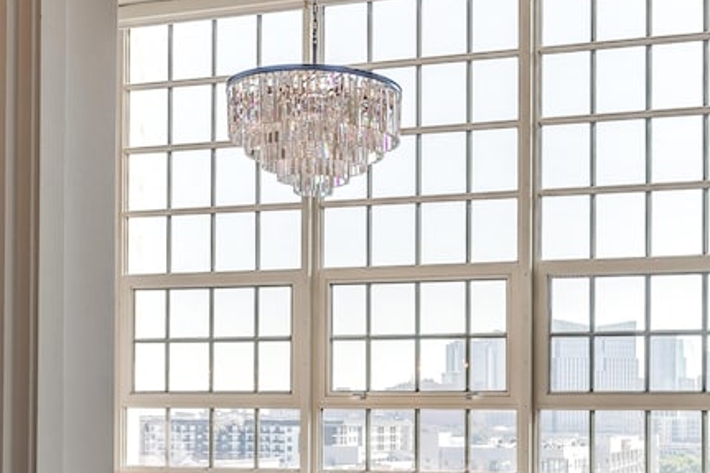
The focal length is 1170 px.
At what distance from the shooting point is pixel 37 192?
88.5 inches

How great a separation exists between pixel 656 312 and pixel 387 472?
1801 millimetres

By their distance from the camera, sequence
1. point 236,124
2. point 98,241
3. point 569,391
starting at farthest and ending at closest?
1. point 569,391
2. point 236,124
3. point 98,241

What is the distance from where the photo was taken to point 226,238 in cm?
733

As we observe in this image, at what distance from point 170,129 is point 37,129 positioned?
5.33m

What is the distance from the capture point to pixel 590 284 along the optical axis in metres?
6.51

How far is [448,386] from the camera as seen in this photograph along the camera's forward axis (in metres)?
6.76

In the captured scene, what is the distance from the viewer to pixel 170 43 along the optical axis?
7551 millimetres

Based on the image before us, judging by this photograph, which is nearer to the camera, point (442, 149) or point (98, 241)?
point (98, 241)

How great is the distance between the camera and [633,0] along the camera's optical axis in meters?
6.52

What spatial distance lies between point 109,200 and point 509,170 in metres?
4.41

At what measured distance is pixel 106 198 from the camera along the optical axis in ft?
8.28

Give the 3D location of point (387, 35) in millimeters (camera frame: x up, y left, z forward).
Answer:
(1218, -199, 7046)

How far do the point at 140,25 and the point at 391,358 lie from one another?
268 cm

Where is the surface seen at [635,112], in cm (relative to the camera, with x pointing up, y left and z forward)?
(69, -156, 645)

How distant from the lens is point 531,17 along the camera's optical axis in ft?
21.8

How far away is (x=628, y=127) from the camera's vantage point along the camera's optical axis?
6.49 metres

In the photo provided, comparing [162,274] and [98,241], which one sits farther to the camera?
[162,274]

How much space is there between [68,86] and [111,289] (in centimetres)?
45

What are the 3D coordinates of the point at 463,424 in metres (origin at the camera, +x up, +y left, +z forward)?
(-1.07, -0.62, 6.70)

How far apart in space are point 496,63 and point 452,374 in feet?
6.00

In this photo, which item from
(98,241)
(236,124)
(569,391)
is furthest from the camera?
(569,391)

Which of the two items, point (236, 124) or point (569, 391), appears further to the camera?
point (569, 391)
